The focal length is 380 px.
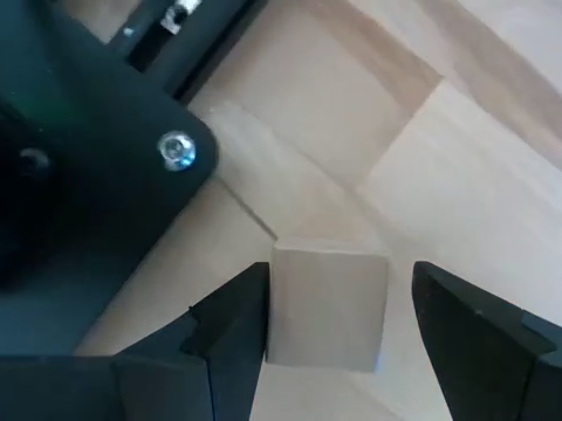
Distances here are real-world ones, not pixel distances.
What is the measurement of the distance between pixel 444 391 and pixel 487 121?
0.300 feet

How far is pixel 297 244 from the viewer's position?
0.106m

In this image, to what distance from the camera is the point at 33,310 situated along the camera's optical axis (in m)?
0.115

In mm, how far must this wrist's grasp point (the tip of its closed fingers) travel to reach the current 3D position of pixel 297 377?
46

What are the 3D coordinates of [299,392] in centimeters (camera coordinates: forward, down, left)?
(13.2, 6.4, -0.6)

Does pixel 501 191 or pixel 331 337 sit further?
pixel 501 191

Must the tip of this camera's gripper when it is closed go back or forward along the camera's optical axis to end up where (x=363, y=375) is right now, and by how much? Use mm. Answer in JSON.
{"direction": "forward", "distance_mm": 21}

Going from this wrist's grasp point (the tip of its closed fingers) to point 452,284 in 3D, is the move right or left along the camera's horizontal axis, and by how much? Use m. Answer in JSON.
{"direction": "right", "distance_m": 0.024}

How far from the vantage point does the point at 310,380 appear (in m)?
0.132

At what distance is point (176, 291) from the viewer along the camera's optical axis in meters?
0.135

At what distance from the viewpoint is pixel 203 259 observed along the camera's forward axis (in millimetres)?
134

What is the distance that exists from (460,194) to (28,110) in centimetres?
13.4

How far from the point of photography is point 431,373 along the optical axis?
0.081 metres

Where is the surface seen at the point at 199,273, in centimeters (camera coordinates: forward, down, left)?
(13.4, 2.2, 2.8)

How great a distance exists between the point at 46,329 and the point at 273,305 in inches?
2.82

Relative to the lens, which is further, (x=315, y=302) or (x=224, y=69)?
(x=224, y=69)

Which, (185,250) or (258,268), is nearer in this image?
(258,268)

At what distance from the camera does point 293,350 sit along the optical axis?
97mm

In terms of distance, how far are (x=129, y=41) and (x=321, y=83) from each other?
61 millimetres

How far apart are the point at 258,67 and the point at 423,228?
79 mm

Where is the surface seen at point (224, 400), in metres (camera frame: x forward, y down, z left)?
(0.065, 0.033, 0.010)

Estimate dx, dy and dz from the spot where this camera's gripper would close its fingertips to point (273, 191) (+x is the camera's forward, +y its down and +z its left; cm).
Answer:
(2.3, -2.7, 1.8)

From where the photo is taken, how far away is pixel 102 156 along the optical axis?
10.9 cm

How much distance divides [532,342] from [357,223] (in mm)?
73

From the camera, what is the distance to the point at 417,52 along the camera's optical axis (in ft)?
0.416
